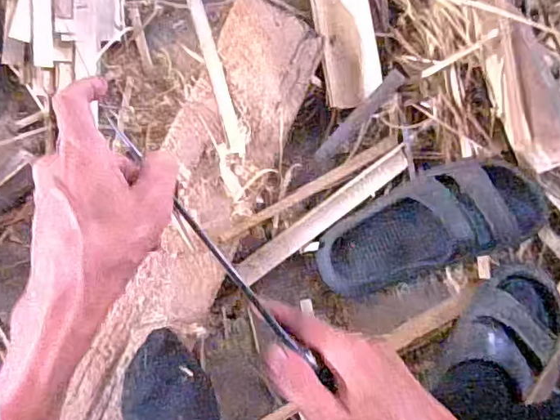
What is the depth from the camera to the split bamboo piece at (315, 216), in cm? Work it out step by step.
Edges: (242, 277), (406, 154)
True size parallel to the image plane ~ 23.4 cm
Apparent size = sqrt((406 - 242)**2 + (277 - 154)**2) = 205 px
Focal length ~ 540 px
Depth = focal length * true size / apparent size = 540 * 23.4 / 205 = 61.6 cm
